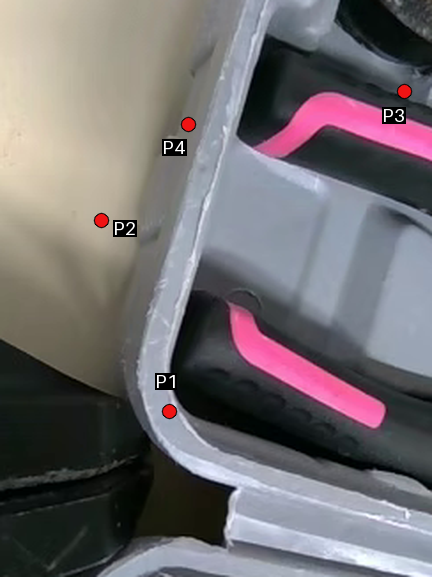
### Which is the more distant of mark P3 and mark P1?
mark P3

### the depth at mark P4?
3.5 inches

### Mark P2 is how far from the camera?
4.0 inches

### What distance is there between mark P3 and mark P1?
2.6 inches

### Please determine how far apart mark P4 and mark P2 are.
0.8 inches

